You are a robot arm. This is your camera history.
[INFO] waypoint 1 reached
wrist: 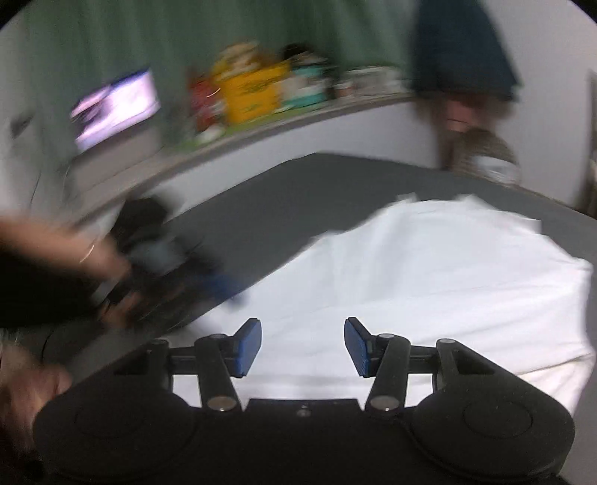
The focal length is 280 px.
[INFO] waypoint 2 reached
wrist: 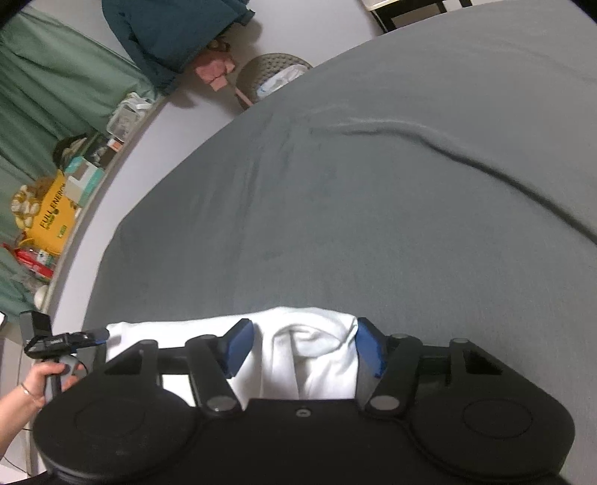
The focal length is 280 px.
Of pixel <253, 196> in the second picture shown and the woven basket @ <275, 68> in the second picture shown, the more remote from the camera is the woven basket @ <275, 68> in the second picture shown.
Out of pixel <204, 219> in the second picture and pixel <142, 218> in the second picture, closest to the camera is pixel <204, 219> in the second picture.
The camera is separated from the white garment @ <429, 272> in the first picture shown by 33.1 centimetres.
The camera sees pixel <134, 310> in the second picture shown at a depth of 33.8 centimetres.
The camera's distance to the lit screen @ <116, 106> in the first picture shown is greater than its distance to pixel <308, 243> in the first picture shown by 18.2 centimetres.
